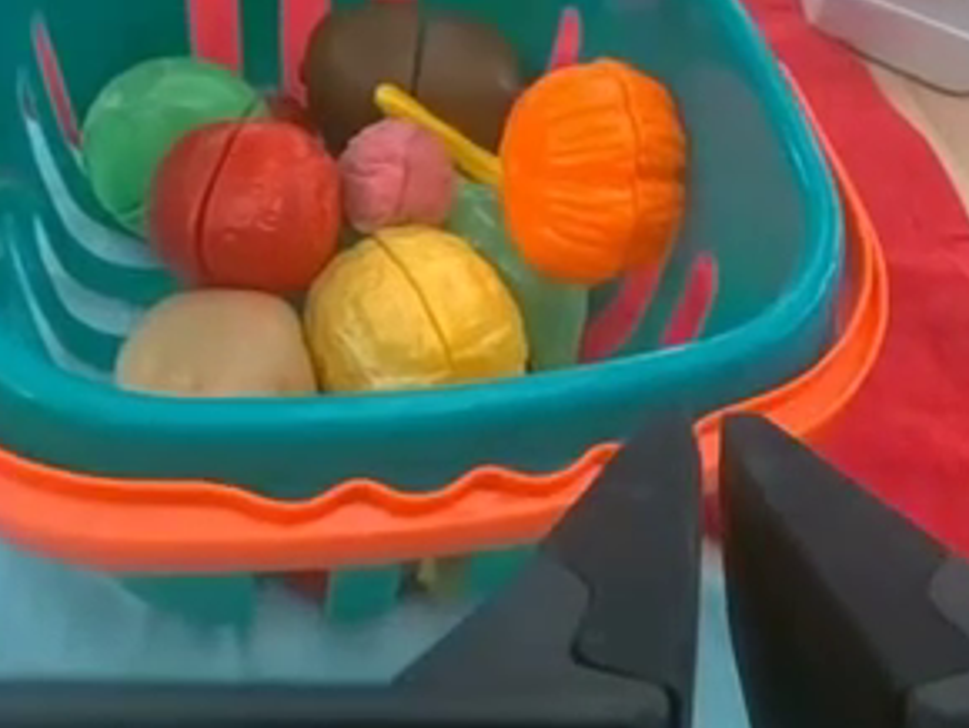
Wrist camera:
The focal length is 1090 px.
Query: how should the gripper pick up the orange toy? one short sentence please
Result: come down from above with the jaws open wide, then close gently around its sides so it doesn't roll or split at the seam.
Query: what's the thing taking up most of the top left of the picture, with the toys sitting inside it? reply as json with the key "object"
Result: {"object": "teal plastic basket"}
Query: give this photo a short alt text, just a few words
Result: robot gripper beside a basket of toy food
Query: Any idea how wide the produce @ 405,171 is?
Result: approx. 2.6cm
